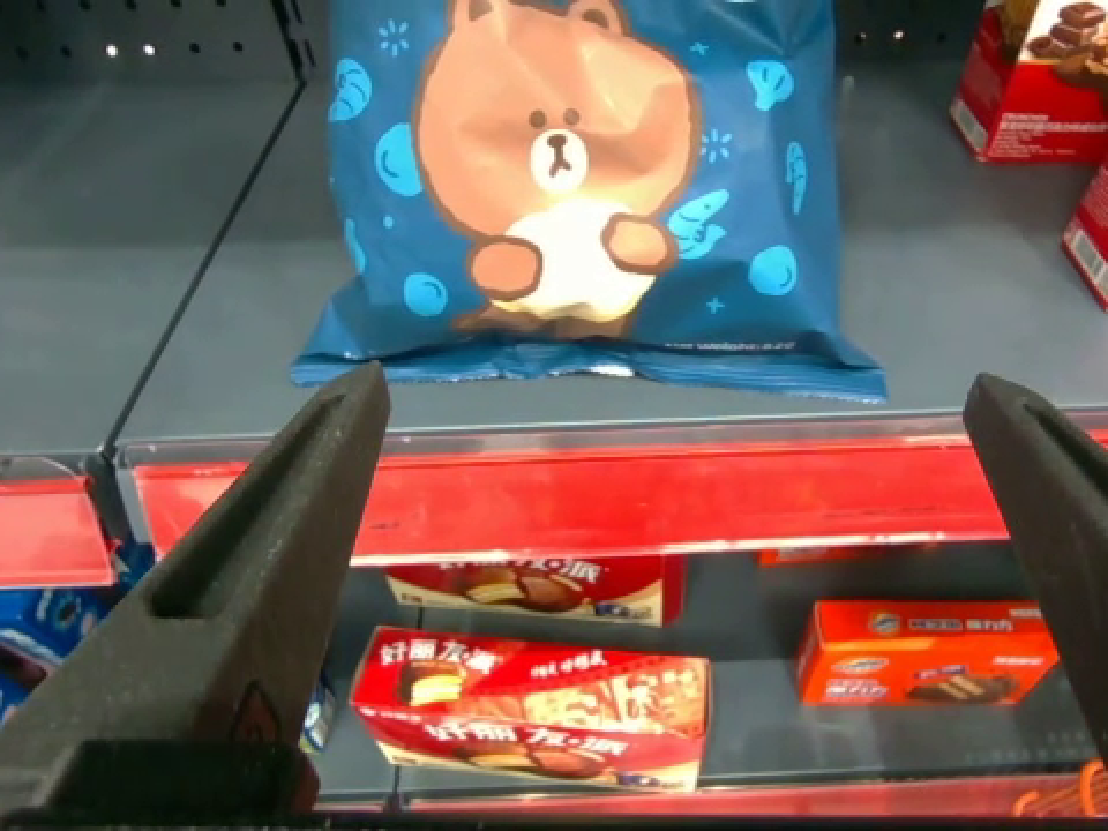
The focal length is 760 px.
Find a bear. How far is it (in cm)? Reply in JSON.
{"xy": [557, 128], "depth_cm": 22.5}
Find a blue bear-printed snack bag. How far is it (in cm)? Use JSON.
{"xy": [582, 165], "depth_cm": 23.0}
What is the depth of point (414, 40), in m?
0.22
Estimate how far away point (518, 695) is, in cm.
51.0
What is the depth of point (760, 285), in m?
0.25
